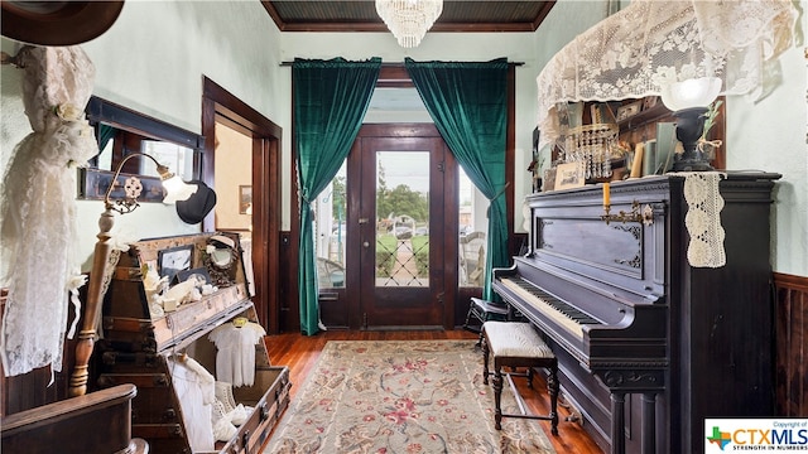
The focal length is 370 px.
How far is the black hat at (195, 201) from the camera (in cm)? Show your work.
Edges: (180, 219), (214, 190)
Real size ≈ 28.0 cm
Apparent size = √((214 − 180)² + (219 − 190)²) = 45 px
Depth = focal length × real size / apparent size = 370 × 28.0 / 45 = 230.2 cm
